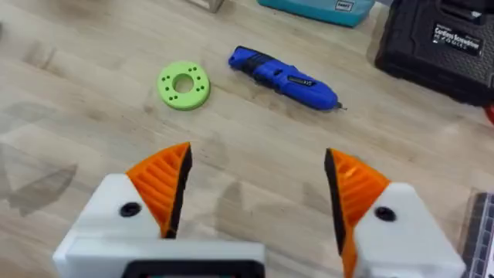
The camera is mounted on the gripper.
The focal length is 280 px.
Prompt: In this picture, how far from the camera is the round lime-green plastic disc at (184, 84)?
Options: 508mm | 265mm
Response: 508mm

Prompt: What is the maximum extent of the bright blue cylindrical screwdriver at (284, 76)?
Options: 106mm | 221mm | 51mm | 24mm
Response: 221mm

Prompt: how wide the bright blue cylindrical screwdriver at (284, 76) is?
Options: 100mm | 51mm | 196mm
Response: 51mm

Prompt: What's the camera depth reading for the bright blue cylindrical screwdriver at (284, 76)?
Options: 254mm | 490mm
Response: 490mm

